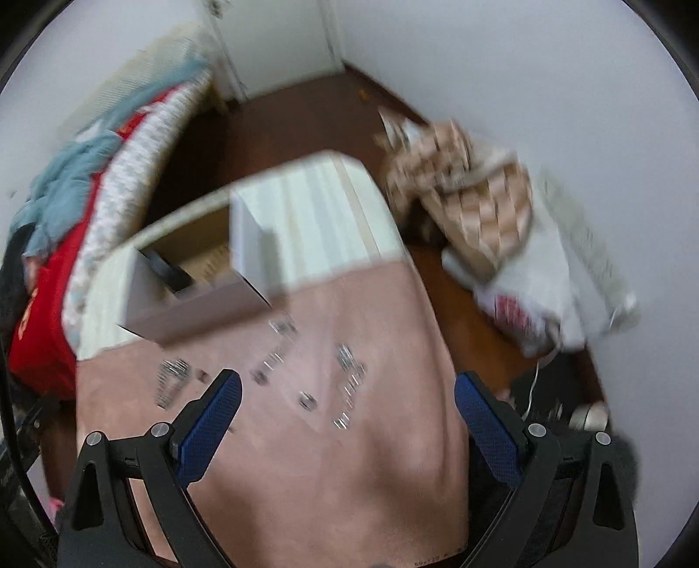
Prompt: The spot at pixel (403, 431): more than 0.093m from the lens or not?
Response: Yep

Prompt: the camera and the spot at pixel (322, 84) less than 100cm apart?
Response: Nope

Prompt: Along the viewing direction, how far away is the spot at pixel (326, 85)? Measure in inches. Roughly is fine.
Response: It's 59in away.

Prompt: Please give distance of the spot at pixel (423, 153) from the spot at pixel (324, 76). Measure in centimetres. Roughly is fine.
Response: Around 178cm, point to point.

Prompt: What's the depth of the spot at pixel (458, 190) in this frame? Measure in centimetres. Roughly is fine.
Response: I'd say 64cm.

